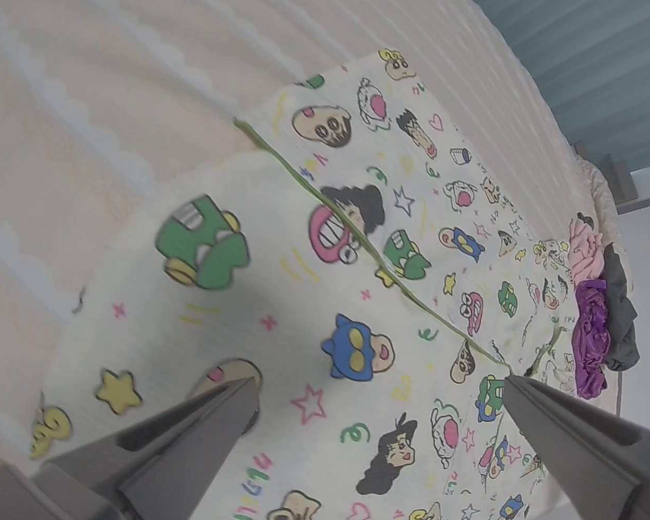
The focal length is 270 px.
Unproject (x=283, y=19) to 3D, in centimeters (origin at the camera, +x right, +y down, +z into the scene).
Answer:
(-5.0, -22.8, 20.7)

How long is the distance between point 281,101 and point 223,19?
102mm

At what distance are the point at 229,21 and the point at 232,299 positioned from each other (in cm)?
22.5

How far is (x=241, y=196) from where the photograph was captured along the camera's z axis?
0.153m

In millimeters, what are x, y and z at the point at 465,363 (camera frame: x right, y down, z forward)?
(127, 99, 222)

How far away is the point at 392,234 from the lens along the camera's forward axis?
0.680 ft

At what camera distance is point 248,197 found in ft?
0.509

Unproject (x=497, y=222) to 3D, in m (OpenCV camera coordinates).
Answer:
(0.225, -0.049, 0.307)

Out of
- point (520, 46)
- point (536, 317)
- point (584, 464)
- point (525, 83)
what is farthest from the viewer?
point (520, 46)

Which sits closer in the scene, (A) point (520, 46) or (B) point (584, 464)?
(B) point (584, 464)

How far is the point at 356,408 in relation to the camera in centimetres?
16.3

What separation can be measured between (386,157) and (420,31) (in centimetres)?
32.3

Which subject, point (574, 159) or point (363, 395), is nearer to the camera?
point (363, 395)

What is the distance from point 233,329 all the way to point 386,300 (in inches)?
4.20

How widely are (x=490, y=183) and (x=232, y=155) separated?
0.319 metres

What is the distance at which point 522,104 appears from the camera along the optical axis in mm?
552

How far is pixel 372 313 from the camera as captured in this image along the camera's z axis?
0.608 ft

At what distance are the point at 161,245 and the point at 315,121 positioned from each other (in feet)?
0.457

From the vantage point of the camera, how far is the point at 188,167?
15.1 centimetres

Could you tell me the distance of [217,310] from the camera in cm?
13.6

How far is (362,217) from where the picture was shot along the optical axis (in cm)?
18.8

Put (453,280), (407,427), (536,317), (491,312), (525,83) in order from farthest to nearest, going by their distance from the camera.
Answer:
(525,83), (536,317), (491,312), (453,280), (407,427)

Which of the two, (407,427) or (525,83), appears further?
(525,83)
